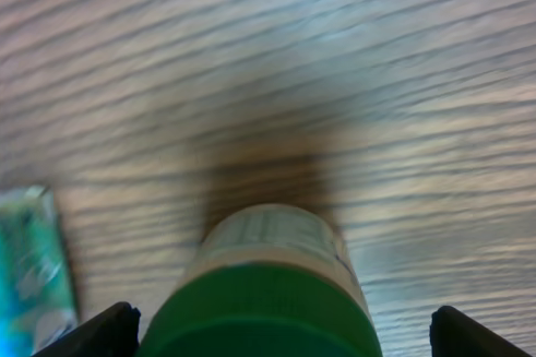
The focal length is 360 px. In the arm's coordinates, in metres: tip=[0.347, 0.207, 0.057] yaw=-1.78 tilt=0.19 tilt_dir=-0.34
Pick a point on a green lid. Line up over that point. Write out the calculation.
Green lid: pixel (260, 329)
Spot straight below the gripper: (294, 322)
Gap right in the image ~ -0.007 m
Gap up in the image ~ 0.013 m
Image right, in the arm's axes = (cos(yaw), sin(yaw)) = (cos(-1.78), sin(-1.78)) = (-0.208, -0.978)
Image up, in the arm's axes = (-sin(yaw), cos(yaw)) = (0.978, -0.208)
Move = gap right * image right + gap up * image up = -0.007 * (-0.208, -0.978) + 0.013 * (0.978, -0.208) = (0.014, 0.004) m
New position = tip + move = (0.347, 0.207) + (0.014, 0.004) = (0.361, 0.211) m
Distance to move = sqrt(0.014**2 + 0.004**2) = 0.015 m
Lined up before moving (within 0.02 m)? 0.015 < 0.02, so yes
